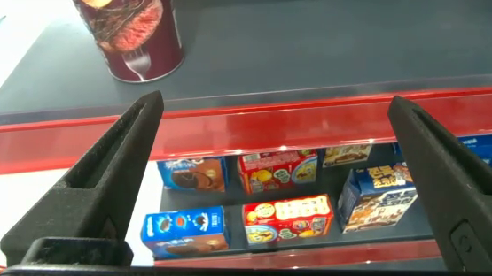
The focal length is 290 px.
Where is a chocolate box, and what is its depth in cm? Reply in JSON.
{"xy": [184, 233], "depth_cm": 46.7}
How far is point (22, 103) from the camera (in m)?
0.22
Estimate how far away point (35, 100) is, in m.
0.22
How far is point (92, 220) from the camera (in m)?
0.07
